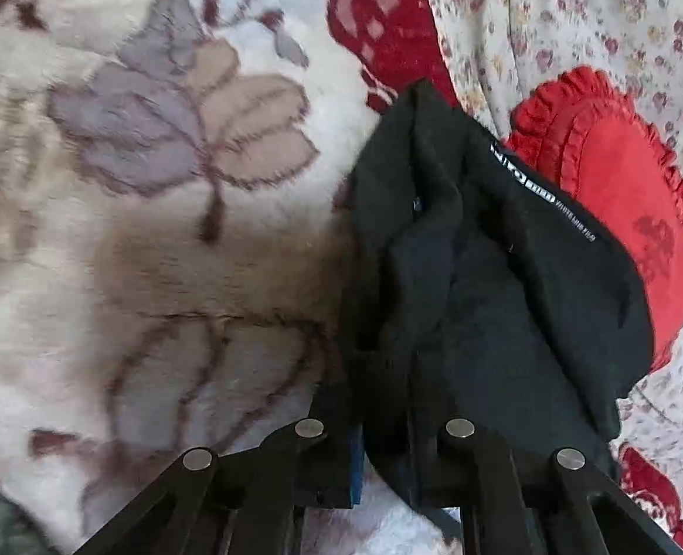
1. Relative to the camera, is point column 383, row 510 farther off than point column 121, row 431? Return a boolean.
true
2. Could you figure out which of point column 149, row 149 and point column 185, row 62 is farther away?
point column 185, row 62
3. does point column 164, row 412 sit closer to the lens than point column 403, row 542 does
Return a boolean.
true
